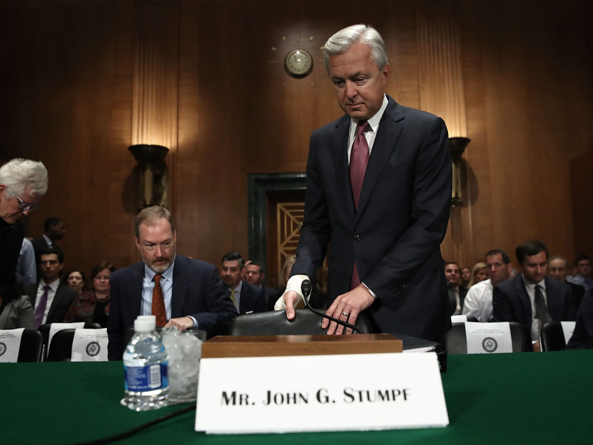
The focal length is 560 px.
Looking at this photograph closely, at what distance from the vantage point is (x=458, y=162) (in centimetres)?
682

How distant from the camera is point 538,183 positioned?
695 centimetres

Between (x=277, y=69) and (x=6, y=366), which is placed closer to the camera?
(x=6, y=366)

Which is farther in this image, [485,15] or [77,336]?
[485,15]

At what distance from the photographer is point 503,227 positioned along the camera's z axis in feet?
22.6

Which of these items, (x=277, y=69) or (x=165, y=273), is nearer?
(x=165, y=273)

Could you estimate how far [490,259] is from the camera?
16.5ft

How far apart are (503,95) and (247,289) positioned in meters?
4.19

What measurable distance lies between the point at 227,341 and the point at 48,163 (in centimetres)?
713

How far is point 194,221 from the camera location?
7047 mm

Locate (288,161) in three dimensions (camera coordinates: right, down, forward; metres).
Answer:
(-0.10, -0.78, 7.10)

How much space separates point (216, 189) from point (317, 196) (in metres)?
5.47

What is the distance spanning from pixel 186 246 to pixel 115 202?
3.52ft

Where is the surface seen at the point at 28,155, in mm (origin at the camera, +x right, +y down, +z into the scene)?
(-3450, -861, 7252)

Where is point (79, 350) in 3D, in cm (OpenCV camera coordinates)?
(-111, 65, 288)

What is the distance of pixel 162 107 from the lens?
714cm

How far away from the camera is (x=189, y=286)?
2.63 metres

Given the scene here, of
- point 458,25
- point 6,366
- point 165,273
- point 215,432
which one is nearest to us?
point 215,432

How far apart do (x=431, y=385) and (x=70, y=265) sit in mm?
6976

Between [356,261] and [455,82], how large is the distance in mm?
6022

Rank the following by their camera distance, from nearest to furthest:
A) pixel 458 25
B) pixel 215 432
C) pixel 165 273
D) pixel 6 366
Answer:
pixel 215 432
pixel 6 366
pixel 165 273
pixel 458 25

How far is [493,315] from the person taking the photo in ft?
13.8

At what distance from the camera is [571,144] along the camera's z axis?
700 centimetres
